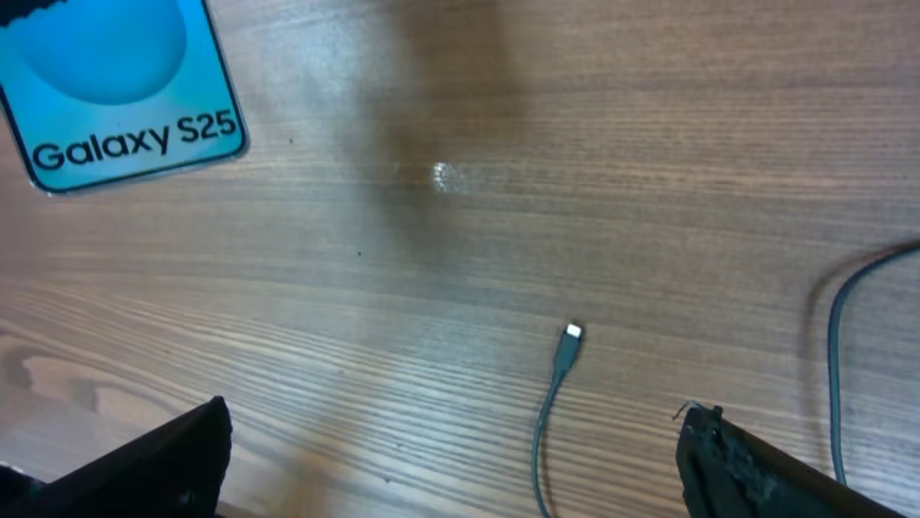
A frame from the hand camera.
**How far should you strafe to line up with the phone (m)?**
0.115 m left

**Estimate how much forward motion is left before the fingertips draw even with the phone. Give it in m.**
0.093 m

